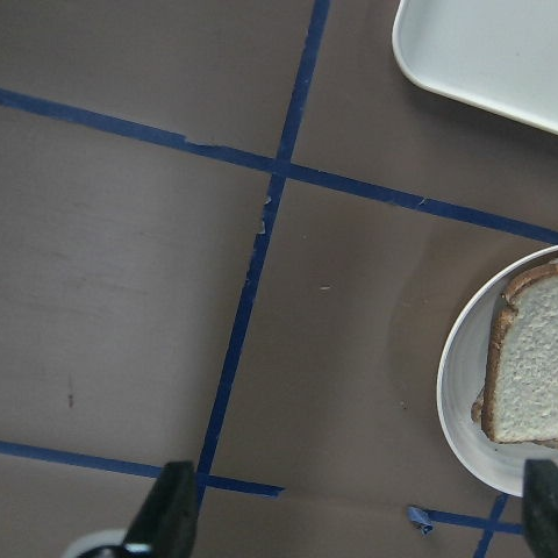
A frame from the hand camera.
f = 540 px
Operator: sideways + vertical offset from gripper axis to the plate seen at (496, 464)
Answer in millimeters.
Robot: 130 mm to the right, then 115 mm down
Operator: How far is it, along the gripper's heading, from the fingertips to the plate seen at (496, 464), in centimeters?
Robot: about 25 cm
